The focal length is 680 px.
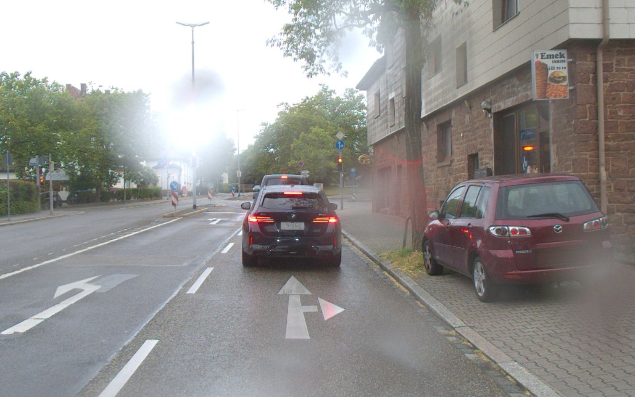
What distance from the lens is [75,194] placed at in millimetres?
63347

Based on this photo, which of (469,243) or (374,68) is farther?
(374,68)

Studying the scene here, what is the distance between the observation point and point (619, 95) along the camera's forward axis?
1269cm

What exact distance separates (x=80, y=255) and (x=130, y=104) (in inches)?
2267

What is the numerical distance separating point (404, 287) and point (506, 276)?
247 centimetres

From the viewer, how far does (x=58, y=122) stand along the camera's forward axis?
62.4 m

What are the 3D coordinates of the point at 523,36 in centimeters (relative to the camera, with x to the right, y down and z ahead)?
(439, -328, 1450)

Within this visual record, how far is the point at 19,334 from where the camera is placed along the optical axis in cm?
693

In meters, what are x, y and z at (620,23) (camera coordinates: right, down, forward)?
(5.53, -3.05, 12.50)

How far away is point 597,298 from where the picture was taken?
8.29 metres

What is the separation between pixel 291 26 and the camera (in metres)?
14.4

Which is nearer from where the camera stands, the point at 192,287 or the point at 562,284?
the point at 562,284

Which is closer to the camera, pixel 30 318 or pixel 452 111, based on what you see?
pixel 30 318

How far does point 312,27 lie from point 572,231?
335 inches

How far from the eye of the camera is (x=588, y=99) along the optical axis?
1269 cm

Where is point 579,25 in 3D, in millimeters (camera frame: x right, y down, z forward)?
(4753, -2993, 12407)

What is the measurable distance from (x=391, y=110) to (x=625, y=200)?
1680 centimetres

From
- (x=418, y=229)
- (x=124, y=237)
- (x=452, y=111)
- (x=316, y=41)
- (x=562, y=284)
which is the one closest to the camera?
(x=562, y=284)

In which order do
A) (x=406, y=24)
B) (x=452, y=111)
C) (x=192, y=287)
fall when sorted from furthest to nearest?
1. (x=452, y=111)
2. (x=406, y=24)
3. (x=192, y=287)

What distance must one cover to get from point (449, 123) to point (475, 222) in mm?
13571

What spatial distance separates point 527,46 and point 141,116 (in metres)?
55.2

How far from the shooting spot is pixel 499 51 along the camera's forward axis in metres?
16.0

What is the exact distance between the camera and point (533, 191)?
8.27 meters
